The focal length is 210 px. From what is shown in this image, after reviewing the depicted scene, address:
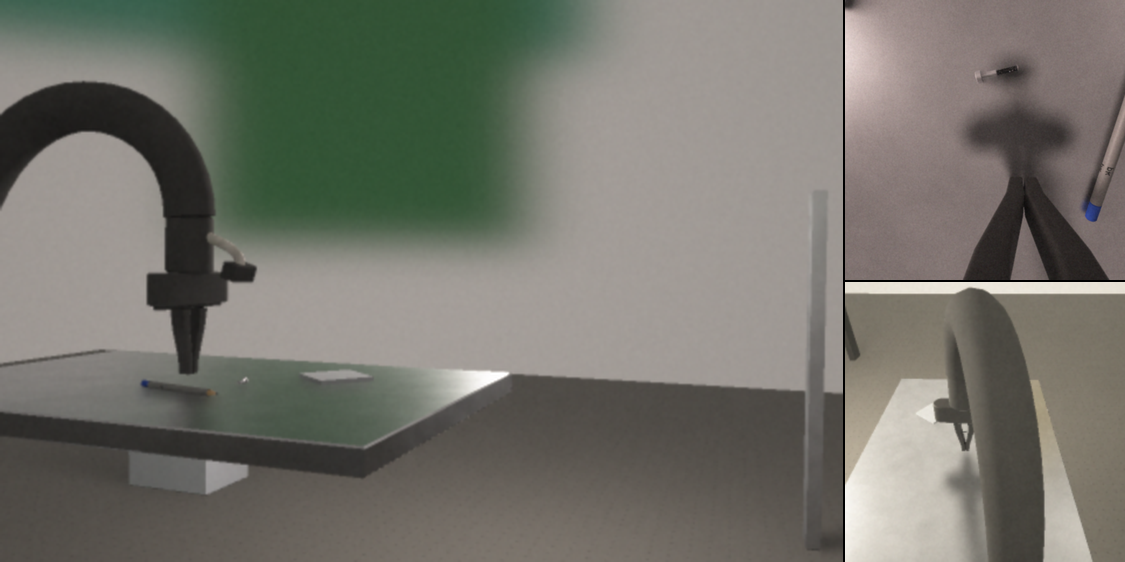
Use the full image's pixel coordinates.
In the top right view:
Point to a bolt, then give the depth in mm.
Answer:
[993, 73], 128 mm

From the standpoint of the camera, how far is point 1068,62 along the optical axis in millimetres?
125

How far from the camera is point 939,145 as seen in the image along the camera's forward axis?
0.503 ft

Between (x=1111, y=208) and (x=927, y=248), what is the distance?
0.506 ft

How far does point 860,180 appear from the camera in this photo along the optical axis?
0.558 feet

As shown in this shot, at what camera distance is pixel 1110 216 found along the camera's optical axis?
0.501 ft

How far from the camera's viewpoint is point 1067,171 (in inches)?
5.77

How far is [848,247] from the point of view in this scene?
0.19 meters

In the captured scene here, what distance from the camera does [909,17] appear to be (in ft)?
0.43

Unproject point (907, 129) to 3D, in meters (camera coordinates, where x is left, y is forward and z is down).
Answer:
(0.052, 0.153, -0.008)

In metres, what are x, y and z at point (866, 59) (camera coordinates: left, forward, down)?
(0.072, 0.142, -0.051)

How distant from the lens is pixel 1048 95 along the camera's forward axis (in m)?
0.13

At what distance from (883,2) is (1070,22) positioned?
0.11 metres
